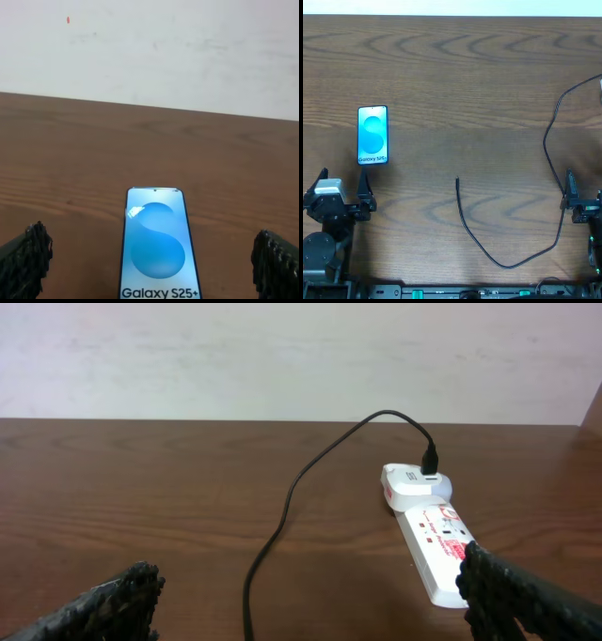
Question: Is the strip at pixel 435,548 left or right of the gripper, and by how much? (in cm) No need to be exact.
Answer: 13 centimetres to the right, more or less.

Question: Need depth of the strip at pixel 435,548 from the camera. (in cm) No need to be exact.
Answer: Somewhere near 30 centimetres.

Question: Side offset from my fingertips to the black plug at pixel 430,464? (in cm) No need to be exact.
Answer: 15 centimetres to the right to line up with the black plug at pixel 430,464.

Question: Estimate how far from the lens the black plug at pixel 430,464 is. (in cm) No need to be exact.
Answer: About 34 centimetres from the camera.

